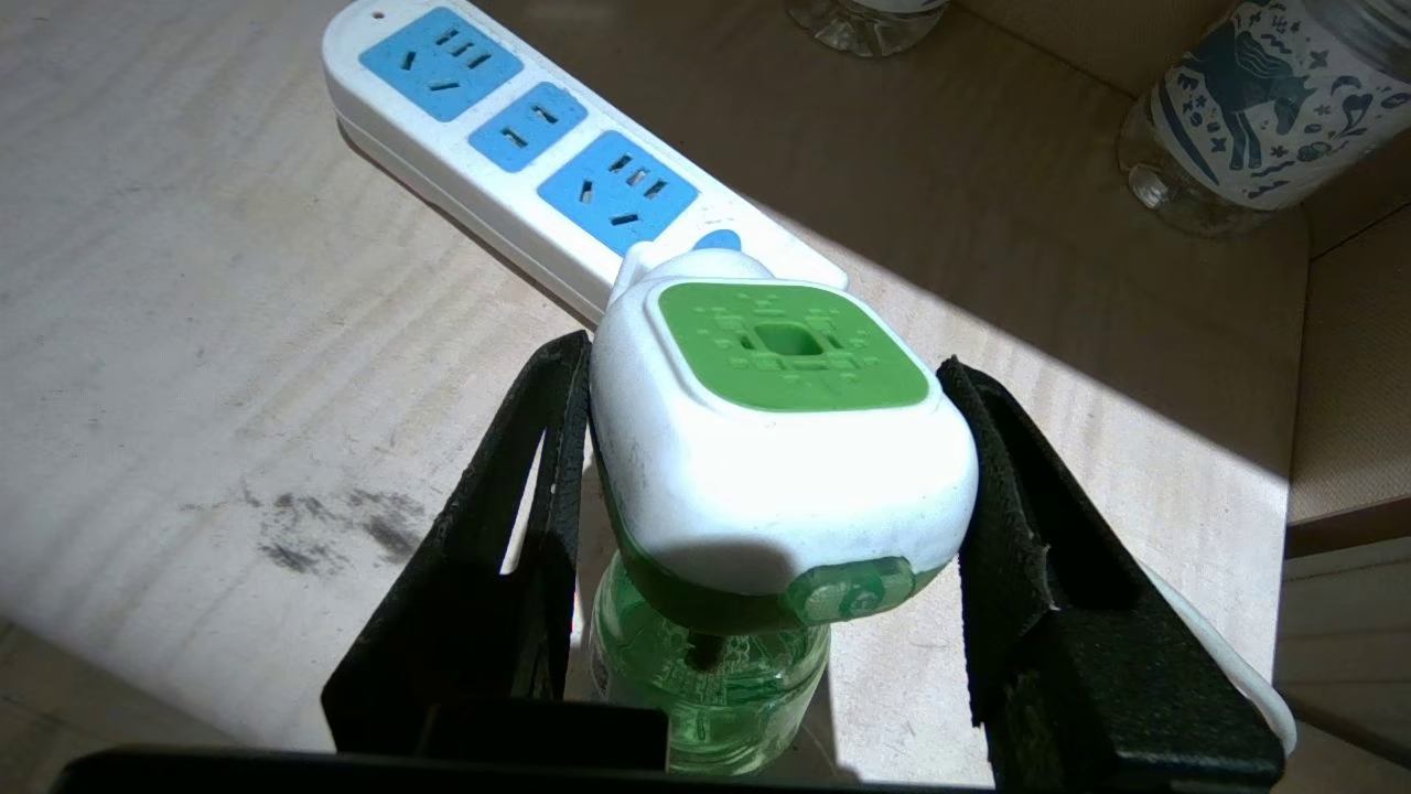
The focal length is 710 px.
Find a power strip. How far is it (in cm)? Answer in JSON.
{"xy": [497, 136], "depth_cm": 20.4}
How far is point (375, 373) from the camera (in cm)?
20.0
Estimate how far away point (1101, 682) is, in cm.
7.0
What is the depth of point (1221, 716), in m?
0.068
